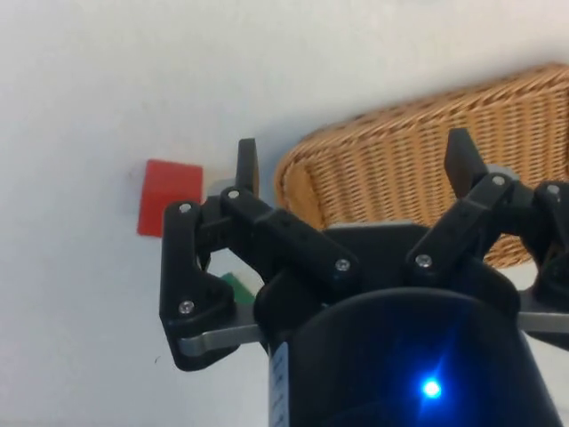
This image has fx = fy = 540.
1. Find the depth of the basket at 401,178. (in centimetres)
I'd estimate 50.2 centimetres.
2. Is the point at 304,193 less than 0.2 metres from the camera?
No.
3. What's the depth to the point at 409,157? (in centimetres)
Depth: 49.0 centimetres.
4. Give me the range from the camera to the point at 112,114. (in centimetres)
45.2 centimetres.
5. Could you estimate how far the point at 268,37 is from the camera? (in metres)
About 0.428 metres.
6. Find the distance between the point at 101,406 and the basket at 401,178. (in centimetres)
45.8 centimetres or so.
